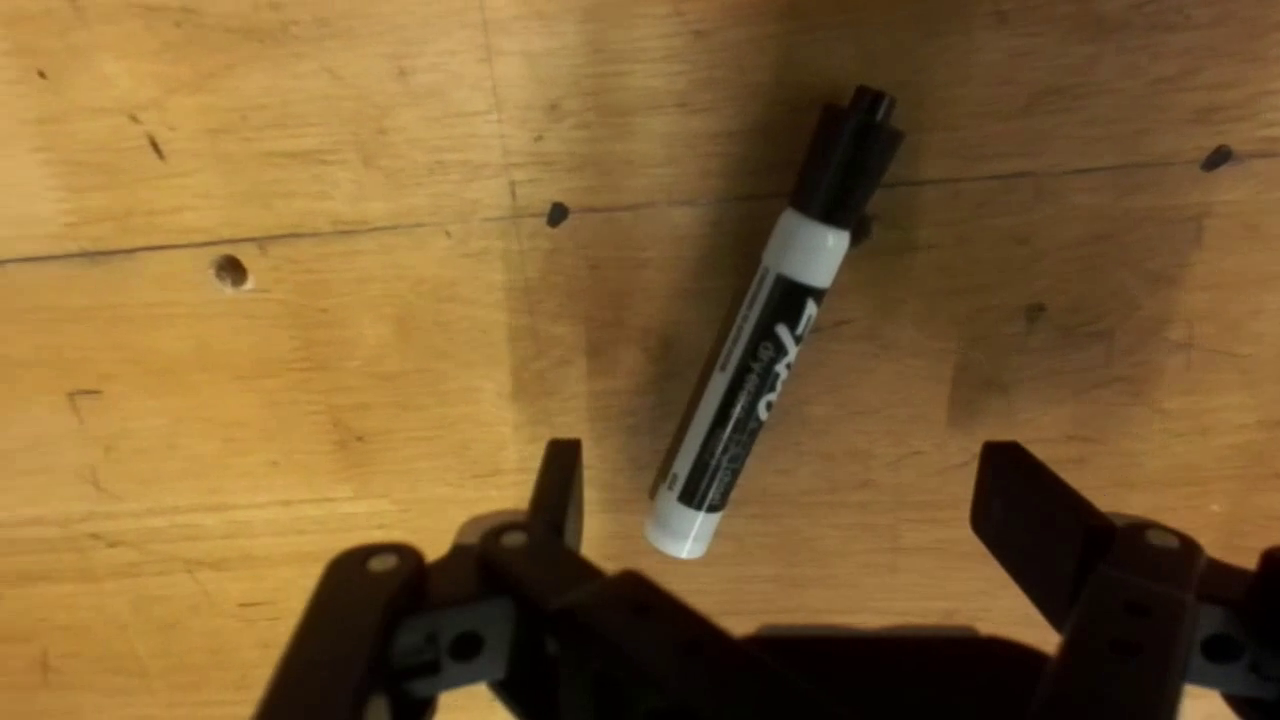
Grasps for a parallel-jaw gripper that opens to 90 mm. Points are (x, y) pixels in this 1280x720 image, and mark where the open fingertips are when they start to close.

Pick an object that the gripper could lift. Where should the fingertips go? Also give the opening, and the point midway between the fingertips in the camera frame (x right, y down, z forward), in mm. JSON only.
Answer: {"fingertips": [[687, 306], [834, 362]], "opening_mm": 39, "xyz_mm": [29, -7, 181]}

